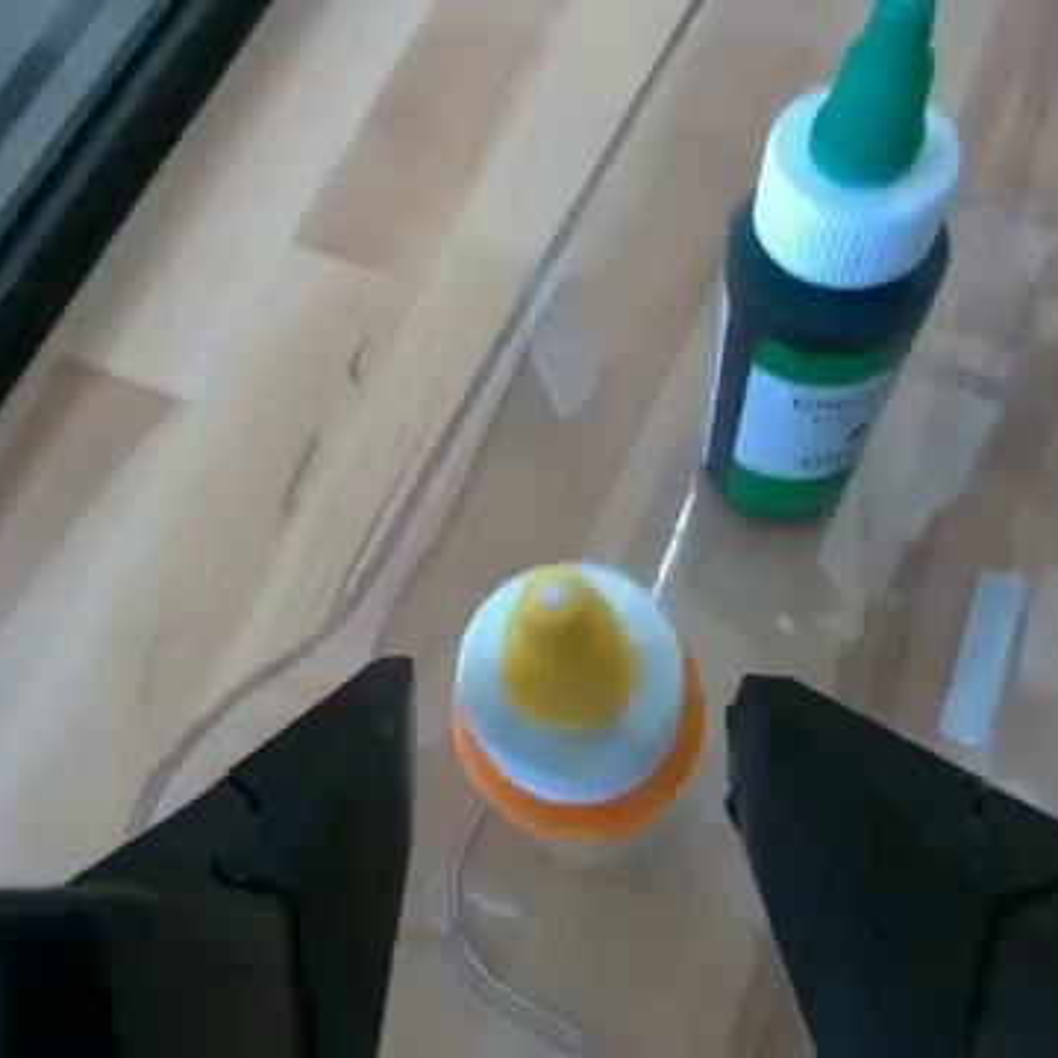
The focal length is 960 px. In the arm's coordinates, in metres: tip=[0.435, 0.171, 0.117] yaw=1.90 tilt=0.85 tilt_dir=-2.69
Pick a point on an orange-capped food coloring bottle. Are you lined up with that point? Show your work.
Orange-capped food coloring bottle: pixel (571, 692)
Where the gripper would land, going straight down: (584, 704)
Error right in the picture ~ 0.000 m
Error up in the picture ~ -0.001 m
Picture right, in the arm's axes = (cos(yaw), sin(yaw)) = (cos(1.90), sin(1.90)) = (-0.323, 0.946)
Picture up, in the arm's axes = (-sin(yaw), cos(yaw)) = (-0.946, -0.323)
Move = error right * picture right + error up * picture up = 0.000 * (-0.323, 0.946) + (-0.001) * (-0.946, -0.323) = (0.001, 0.000) m
Target = tip + move = (0.435, 0.171) + (0.001, 0.000) = (0.436, 0.171) m
Length of the move = sqrt(0.001**2 + 0.000**2) = 0.001 m
Lined up (within 0.02 m)? 0.001 < 0.02, so yes
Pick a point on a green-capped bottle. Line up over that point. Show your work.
Green-capped bottle: pixel (836, 280)
Where the gripper would land, going straight down: (584, 704)
Error right in the picture ~ 0.040 m
Error up in the picture ~ 0.065 m
Picture right, in the arm's axes = (cos(yaw), sin(yaw)) = (cos(1.90), sin(1.90)) = (-0.323, 0.946)
Picture up, in the arm's axes = (-sin(yaw), cos(yaw)) = (-0.946, -0.323)
Move = error right * picture right + error up * picture up = 0.040 * (-0.323, 0.946) + 0.065 * (-0.946, -0.323) = (-0.074, 0.017) m
Target = tip + move = (0.435, 0.171) + (-0.074, 0.017) = (0.361, 0.188) m
Length of the move = sqrt((-0.074)**2 + 0.017**2) = 0.076 m
Lined up already (within 0.02 m)? 0.076 >= 0.02, so no
